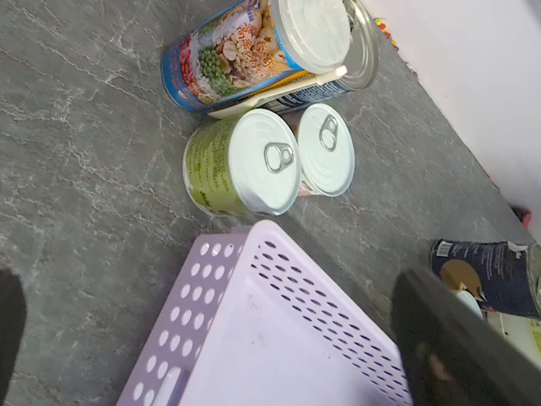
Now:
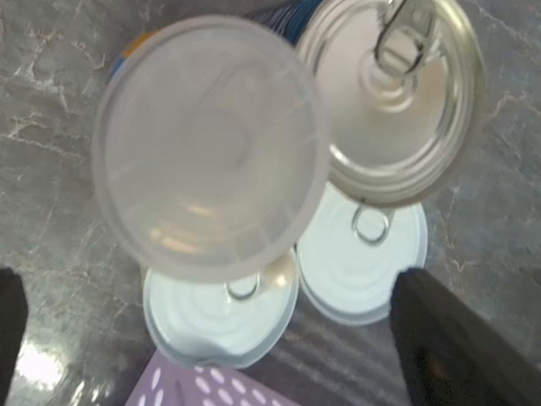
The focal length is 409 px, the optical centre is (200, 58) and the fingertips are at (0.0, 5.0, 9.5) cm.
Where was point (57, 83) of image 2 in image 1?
[135, 52]
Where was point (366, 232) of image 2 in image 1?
[326, 143]
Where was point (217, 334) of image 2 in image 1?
[263, 192]
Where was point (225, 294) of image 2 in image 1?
[265, 166]
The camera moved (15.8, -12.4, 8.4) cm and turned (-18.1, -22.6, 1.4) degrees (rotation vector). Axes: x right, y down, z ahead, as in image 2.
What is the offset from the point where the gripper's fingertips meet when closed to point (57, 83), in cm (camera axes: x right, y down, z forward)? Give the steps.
Match in image 1: (135, 52)
Lens distortion: small
With the camera's turn undone = (135, 52) rotated by (18.1, 22.6, -1.4) degrees = (299, -86)
Shift in x = 299 − 57 = 242 px
Pixels from centre = 299 − 200 = 99 px
Depth = (focal length × move right − pixels from centre × move ahead) / shift = (409 × 15.8 − 99 × 8.4) / 242 = (6462.2 − 831.6) / 242 = 5630.6 / 242 = 23.3 cm
Right of the camera = (x − centre x) × depth / focal length = (57 − 200) × 23.3 / 409 = -8.1 cm
Down from the camera = (y − centre y) × depth / focal length = (83 − 58) × 23.3 / 409 = 1.4 cm
Offset = (right, down, depth) − fingertips = (-8.1, 1.4, 23.3) − (0.0, 5.0, 9.5) = (-8.1, -3.6, 13.8) cm
Is that point where the fingertips would close? no
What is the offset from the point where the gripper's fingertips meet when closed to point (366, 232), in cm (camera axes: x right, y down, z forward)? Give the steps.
Match in image 1: (326, 143)
Lens distortion: small
With the camera's turn undone = (326, 143) rotated by (18.1, 22.6, -1.4) degrees = (537, 9)
Shift in y = 9 − 232 = -223 px
Pixels from centre = 9 − 58 = -49 px
Depth = (focal length × move down − pixels from centre × move ahead) / shift = (409 × (-12.4) − (-49) × 8.4) / (-223) = (-5071.6 − (-411.6)) / (-223) = -4660 / (-223) = 20.9 cm
Right of the camera ≈ 8.5 cm
Down from the camera ≈ 8.3 cm
Offset = (right, down, depth) − fingertips = (8.5, 8.3, 20.9) − (0.0, 5.0, 9.5) = (8.5, 3.3, 11.4) cm
Is that point where the fingertips would close? no
